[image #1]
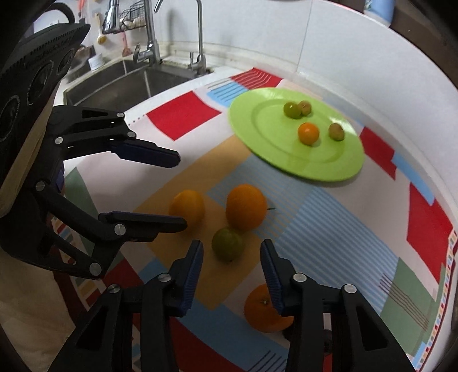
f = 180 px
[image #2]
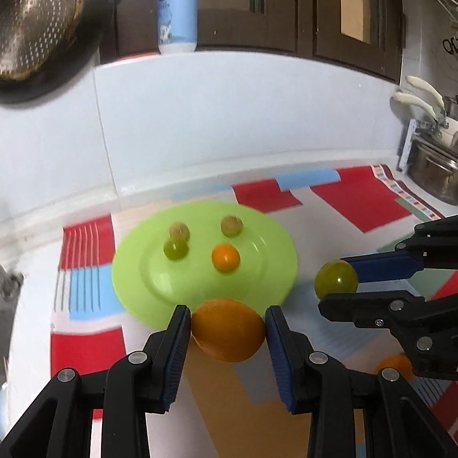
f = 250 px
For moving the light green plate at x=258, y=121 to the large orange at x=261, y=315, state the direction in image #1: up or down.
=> Down.
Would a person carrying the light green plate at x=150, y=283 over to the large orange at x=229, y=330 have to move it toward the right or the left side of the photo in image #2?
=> Right.
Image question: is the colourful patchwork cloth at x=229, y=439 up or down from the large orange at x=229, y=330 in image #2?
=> Down.
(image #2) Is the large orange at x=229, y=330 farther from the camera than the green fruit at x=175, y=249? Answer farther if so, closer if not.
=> Closer.
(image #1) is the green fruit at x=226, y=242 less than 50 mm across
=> Yep.
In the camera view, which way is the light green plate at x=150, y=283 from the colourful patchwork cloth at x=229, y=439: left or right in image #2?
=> Left.
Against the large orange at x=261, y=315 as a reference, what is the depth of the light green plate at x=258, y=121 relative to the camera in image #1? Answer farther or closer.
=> Farther.
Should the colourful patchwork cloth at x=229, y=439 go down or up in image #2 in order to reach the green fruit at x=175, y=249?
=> Up.
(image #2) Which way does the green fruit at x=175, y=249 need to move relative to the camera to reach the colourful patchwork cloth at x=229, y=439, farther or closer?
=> Closer.
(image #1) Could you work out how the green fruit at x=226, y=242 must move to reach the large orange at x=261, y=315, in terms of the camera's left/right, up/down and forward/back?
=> Right 24 mm / down 45 mm / back 36 mm.
